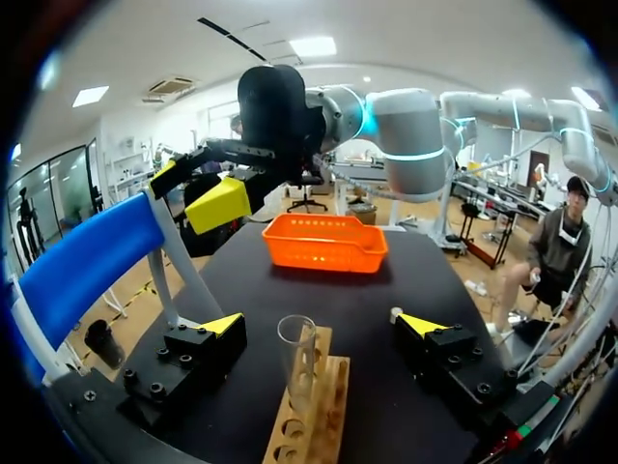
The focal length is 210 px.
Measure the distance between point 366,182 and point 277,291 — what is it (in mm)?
1419

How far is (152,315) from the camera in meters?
1.185

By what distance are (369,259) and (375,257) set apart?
14mm

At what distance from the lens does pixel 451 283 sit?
0.433 metres

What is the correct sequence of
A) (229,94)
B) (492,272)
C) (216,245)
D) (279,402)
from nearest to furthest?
1. (279,402)
2. (216,245)
3. (492,272)
4. (229,94)

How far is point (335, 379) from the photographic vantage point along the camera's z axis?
239 mm

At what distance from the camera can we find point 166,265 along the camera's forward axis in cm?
182.0

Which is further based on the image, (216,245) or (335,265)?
(216,245)

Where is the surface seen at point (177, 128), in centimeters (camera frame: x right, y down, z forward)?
(-377.7, -303.3, 387.5)

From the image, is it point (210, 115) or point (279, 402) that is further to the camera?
point (210, 115)

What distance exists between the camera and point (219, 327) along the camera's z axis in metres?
0.082

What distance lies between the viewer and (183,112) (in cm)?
393.4

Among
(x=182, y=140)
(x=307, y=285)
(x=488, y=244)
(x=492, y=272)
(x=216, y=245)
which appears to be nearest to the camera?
(x=307, y=285)

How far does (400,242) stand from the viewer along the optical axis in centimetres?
62.6

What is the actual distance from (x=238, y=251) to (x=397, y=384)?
20.41 inches

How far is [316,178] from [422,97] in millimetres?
2831

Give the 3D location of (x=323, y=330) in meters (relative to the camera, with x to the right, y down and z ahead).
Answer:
(0.007, 0.111, 0.241)

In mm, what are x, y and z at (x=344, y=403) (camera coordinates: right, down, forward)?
(33, 209, 203)

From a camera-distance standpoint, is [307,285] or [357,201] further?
[357,201]

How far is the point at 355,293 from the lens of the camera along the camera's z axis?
423 millimetres

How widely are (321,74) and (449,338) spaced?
4517 mm

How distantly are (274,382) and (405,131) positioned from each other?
39.4cm

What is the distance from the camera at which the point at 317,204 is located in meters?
3.077
